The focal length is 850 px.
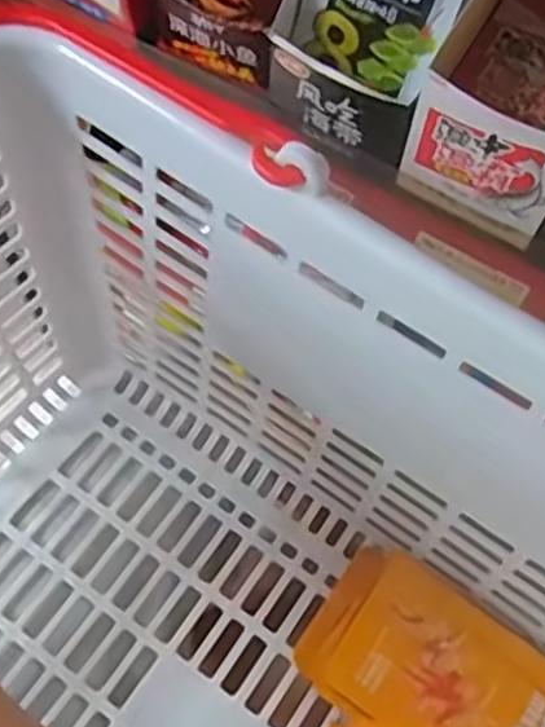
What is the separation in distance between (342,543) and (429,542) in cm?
5.6

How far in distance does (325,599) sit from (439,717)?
0.259 ft

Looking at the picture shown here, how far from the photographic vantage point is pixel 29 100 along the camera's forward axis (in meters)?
0.336

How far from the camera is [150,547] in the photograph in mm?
454

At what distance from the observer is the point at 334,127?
0.400 m

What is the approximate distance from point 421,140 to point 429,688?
0.250 metres

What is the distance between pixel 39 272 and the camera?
417mm

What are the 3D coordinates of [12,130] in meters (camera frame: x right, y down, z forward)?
(-0.105, -0.094, 0.341)

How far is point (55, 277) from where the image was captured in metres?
0.426

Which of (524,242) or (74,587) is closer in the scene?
(524,242)

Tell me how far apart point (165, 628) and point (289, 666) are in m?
0.064

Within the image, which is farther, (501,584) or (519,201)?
(501,584)

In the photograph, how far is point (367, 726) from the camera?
0.393m

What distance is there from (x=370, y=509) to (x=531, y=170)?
7.24 inches

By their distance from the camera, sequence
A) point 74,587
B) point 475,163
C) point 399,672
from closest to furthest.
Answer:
point 475,163, point 399,672, point 74,587

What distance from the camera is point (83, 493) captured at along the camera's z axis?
1.519 ft

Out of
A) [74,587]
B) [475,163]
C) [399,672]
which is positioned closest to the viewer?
[475,163]

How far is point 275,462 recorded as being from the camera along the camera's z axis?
0.460 m

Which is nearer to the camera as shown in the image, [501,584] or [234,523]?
[501,584]

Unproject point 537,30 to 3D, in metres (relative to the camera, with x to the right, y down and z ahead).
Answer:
(0.131, -0.164, 0.405)

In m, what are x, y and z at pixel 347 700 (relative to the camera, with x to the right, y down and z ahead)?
(0.035, 0.153, 0.402)

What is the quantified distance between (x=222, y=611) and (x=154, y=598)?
0.114 ft

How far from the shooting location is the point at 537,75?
1.304ft
